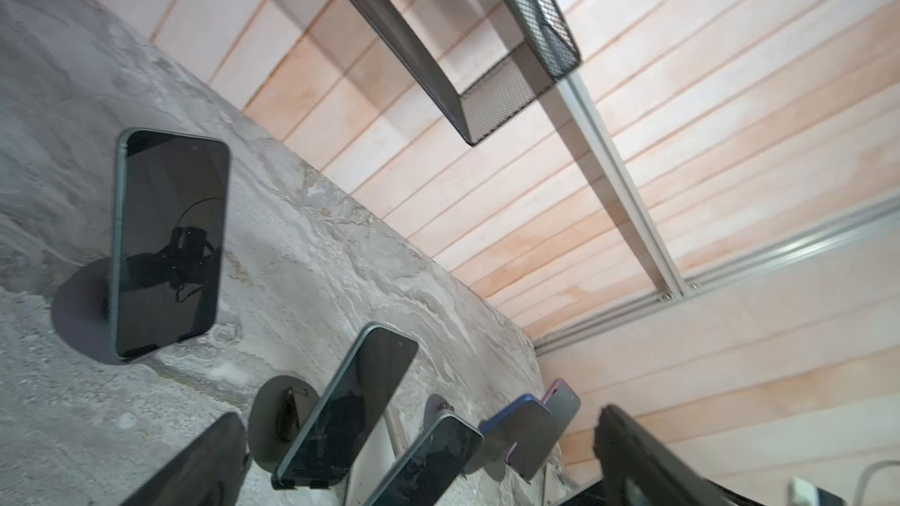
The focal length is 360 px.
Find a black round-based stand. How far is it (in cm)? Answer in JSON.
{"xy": [82, 297], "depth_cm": 27.6}
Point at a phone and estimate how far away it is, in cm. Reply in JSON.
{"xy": [170, 169], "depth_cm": 23.9}
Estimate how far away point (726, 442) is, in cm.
69.5
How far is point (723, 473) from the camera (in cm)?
67.9
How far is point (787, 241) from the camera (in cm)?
75.6
